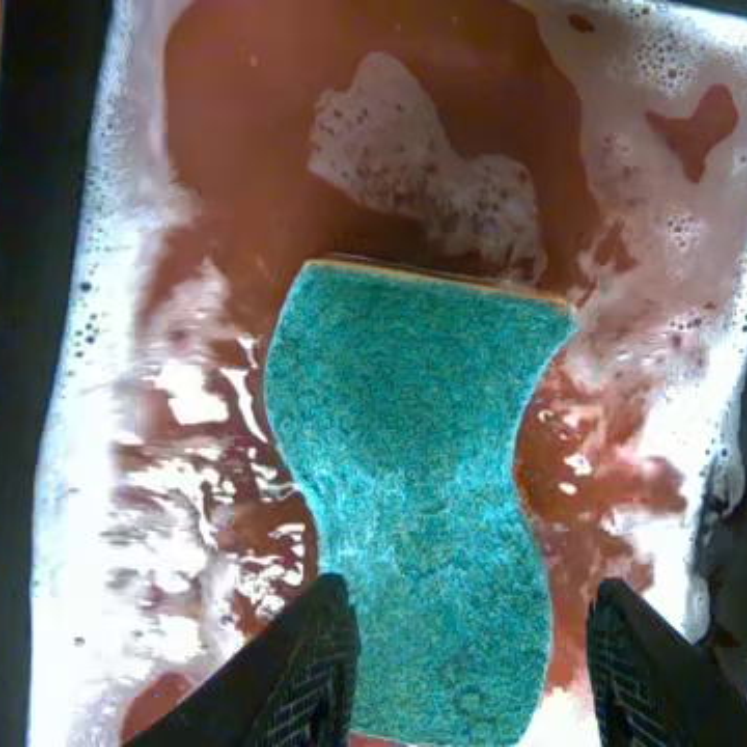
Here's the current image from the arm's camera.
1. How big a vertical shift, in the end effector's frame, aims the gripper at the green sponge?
up by 8 millimetres
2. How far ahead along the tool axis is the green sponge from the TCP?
about 70 millimetres
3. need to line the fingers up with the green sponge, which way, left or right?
left
